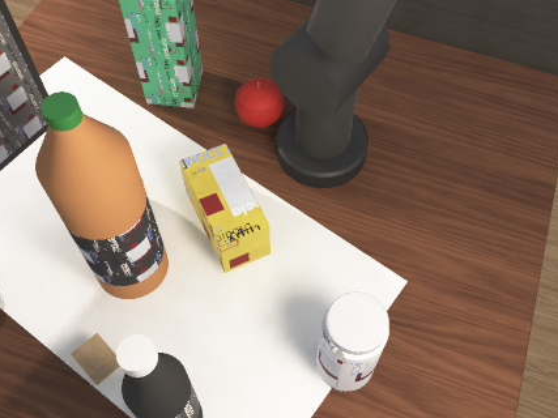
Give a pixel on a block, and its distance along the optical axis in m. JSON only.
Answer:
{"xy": [96, 358], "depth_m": 0.713}

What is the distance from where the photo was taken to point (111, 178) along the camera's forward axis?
58.8 cm

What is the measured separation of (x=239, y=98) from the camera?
0.88m

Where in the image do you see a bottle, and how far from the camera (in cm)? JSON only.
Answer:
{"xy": [101, 199], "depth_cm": 59.3}

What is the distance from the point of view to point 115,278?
73.4cm

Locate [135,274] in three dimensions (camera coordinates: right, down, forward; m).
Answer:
(-0.162, 0.075, 0.735)

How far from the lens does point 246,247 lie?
77.0 cm

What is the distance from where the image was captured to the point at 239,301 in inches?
30.86

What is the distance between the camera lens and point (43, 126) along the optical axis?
31.66 inches

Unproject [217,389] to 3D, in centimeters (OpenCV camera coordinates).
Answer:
(-6.9, 20.5, 73.0)

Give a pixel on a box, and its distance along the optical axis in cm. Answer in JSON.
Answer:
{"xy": [226, 208], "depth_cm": 76.2}

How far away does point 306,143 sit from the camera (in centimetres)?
83.5

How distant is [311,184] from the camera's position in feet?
2.82
